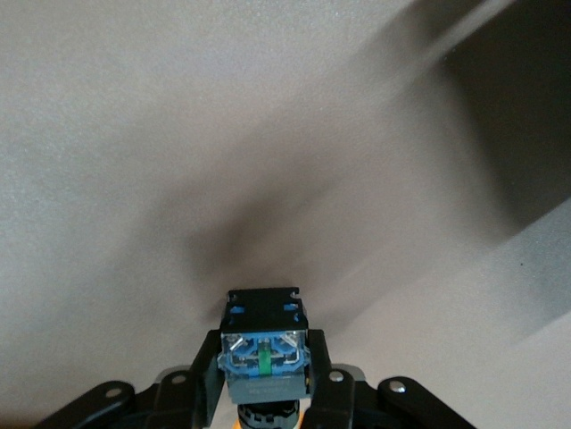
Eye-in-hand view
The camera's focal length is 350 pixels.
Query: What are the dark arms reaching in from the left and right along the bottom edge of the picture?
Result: Black gripper fingers
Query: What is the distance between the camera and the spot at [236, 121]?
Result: 12.8 centimeters
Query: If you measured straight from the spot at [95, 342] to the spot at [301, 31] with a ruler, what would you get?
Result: 15.6 centimeters
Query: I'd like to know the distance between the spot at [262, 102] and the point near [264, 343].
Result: 9.0 centimeters
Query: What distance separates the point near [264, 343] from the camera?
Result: 13.2 centimeters
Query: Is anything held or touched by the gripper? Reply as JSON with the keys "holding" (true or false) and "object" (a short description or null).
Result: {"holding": true, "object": "small black, blue and grey blocky part with a green piece in the middle"}
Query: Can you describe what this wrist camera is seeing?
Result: The view looks onto a plain, pale grey surface with soft shadows across it and a darker patch at the upper right. At the bottom, two black gripper fingers close in on a small blocky part that is black, blue and grey, with a bit of green in its middle. Nothing else stands out on the surface.
